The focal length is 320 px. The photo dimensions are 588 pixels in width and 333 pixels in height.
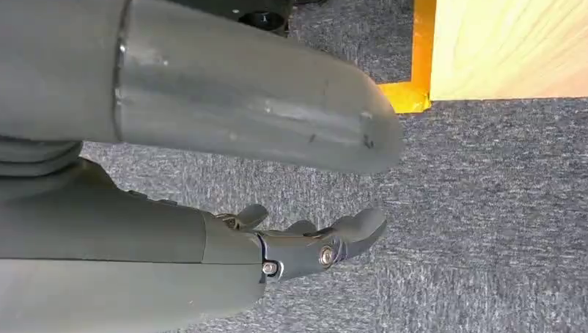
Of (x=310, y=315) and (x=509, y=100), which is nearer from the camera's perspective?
(x=509, y=100)

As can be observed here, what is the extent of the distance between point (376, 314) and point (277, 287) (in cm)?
22.8

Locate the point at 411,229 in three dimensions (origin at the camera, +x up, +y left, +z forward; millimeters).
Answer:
(-124, -232, 618)

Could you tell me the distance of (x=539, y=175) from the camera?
53.2 cm

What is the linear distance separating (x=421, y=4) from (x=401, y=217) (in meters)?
0.410

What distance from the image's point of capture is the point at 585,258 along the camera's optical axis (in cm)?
51.7

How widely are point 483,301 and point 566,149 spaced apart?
0.996ft

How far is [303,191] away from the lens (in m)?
0.704

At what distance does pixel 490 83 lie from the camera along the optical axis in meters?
0.424

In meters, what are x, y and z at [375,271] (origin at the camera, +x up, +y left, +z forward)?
(-0.218, -0.168, 0.650)

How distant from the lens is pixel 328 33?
66.1 centimetres

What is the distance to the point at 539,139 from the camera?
0.530 metres

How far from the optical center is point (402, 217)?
624 mm

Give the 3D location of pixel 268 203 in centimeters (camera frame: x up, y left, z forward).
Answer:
(-8.6, 5.8, 73.7)

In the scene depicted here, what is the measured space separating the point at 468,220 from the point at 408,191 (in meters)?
0.118

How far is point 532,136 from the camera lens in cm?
53.3

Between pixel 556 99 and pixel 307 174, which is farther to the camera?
pixel 307 174

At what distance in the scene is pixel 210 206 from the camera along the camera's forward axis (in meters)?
0.804

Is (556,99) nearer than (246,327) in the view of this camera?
Yes

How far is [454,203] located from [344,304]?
313mm

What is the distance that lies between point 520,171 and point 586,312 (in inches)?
10.21
